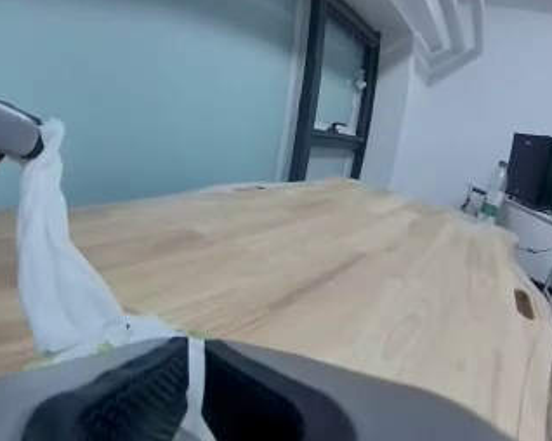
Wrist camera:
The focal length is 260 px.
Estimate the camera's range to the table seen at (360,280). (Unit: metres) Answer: 0.380 metres from the camera.
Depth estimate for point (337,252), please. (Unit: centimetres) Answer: That's 45.4 centimetres.
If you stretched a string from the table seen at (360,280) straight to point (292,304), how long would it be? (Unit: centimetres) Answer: They're about 13.1 centimetres apart.
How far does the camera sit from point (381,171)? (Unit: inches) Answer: That's 85.1 inches.
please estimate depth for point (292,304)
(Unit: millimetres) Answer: It's 295 millimetres away.
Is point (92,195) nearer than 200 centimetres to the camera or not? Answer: yes
